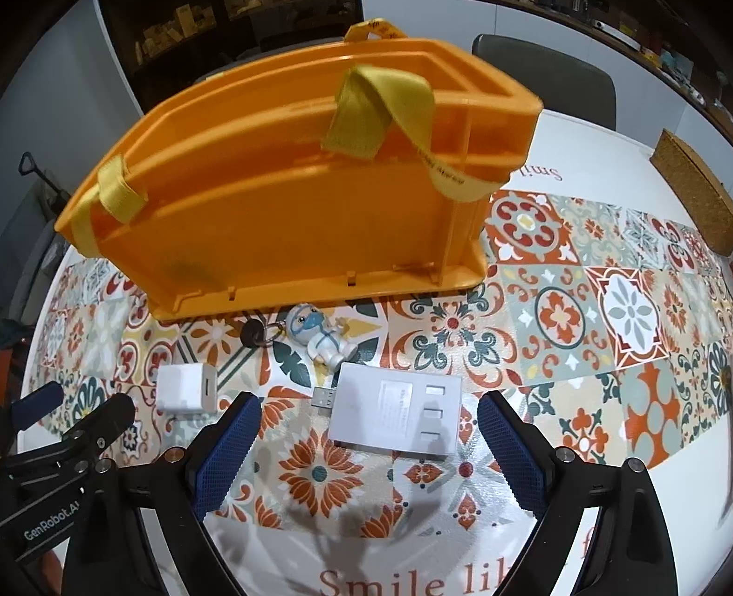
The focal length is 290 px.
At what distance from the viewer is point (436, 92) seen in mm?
85

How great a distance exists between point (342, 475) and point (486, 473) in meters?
0.091

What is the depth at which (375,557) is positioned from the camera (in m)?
0.123

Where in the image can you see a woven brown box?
[696, 200]

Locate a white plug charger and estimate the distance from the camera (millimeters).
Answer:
[188, 388], 167 millimeters

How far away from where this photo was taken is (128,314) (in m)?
0.238

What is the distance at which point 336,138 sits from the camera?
9.5cm

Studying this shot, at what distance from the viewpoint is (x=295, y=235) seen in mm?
162

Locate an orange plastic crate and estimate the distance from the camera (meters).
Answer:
(291, 214), 0.143 meters

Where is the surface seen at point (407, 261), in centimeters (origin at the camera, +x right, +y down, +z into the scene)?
(2.8, -2.5, 19.5)

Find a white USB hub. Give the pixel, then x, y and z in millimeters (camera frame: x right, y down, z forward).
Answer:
(398, 417), at (18, 67, 152)

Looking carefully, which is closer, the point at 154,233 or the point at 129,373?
the point at 154,233

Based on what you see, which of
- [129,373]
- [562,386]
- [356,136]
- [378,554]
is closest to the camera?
[356,136]

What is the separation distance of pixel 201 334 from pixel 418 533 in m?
0.222

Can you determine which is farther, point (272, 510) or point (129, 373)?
point (129, 373)

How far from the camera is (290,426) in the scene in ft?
0.564

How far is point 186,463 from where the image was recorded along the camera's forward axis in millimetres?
62

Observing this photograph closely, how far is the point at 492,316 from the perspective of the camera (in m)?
0.198

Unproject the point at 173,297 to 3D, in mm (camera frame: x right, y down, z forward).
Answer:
(-165, -3, 206)

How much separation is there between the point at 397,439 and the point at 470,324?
9.7cm

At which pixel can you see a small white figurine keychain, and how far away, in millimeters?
(321, 338), 180 millimeters

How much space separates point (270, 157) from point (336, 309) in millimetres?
127
